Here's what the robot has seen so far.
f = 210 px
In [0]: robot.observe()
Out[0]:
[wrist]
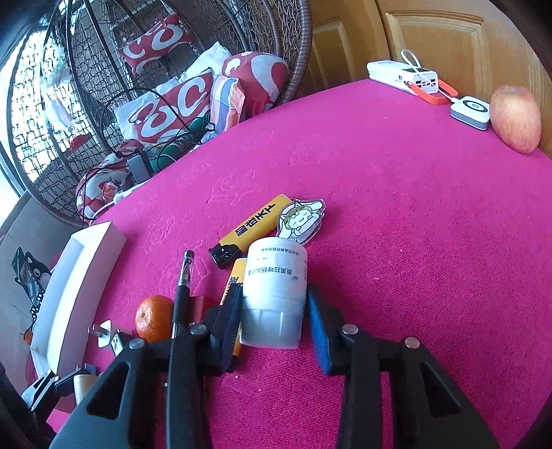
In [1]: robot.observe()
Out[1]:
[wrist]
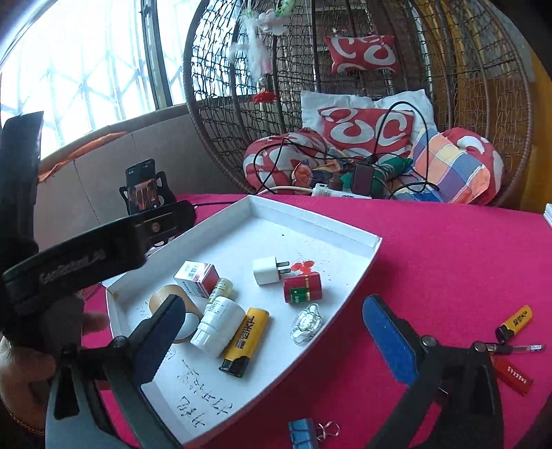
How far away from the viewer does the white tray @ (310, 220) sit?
approx. 0.310 m

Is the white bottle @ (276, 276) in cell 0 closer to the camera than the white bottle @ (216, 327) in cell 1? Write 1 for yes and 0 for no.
1

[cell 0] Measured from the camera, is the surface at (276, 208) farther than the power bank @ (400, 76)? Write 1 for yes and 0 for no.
0

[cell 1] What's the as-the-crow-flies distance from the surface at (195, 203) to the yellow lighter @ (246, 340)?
approx. 0.401 m

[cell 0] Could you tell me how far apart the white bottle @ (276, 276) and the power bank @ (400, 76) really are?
approx. 0.383 m

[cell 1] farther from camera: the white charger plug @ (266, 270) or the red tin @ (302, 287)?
the white charger plug

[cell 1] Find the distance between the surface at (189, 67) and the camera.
approx. 0.414 m

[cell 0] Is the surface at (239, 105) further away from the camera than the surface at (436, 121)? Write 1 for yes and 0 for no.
1

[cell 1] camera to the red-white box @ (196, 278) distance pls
approx. 0.240 m

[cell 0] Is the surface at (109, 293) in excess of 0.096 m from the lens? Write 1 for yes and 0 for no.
1

